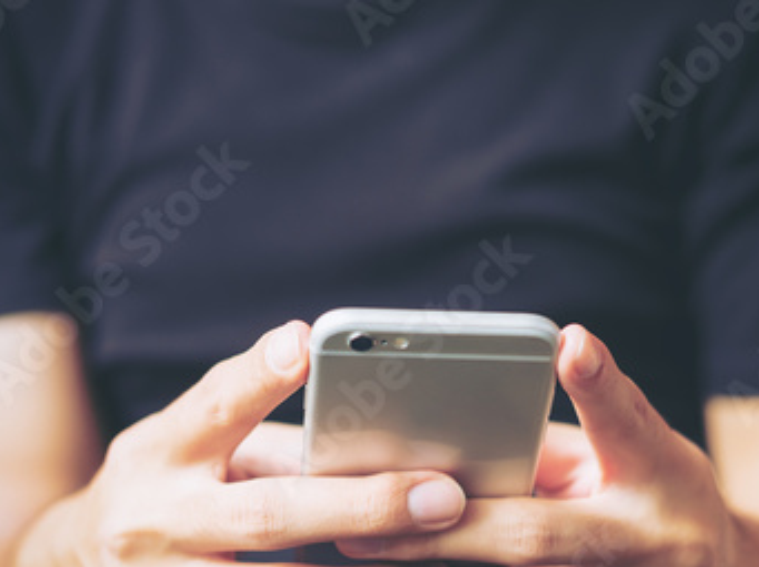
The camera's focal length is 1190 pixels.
So how far away from us is the smartphone in this picture?
1. 0.328 m
2. 0.099 m
3. 0.180 m
4. 0.055 m
1
